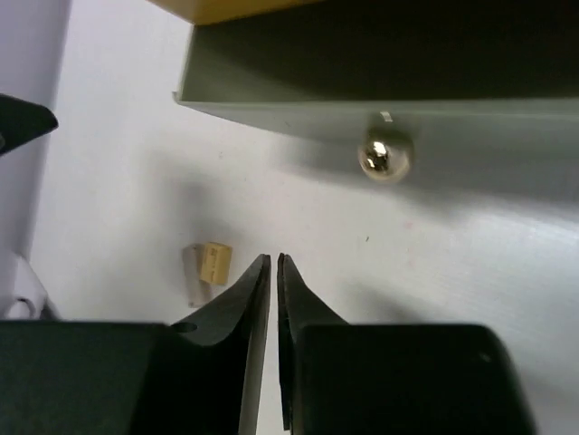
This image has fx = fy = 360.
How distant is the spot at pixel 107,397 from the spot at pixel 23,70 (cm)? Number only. 82
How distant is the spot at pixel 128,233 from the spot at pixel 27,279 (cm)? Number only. 40
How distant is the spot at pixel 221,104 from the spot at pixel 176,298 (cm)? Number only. 23
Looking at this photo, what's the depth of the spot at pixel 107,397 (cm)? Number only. 3
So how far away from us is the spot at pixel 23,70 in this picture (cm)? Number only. 64
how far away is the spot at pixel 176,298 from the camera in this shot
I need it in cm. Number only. 34
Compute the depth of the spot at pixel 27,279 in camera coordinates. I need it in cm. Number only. 66
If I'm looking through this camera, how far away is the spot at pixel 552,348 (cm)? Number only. 15
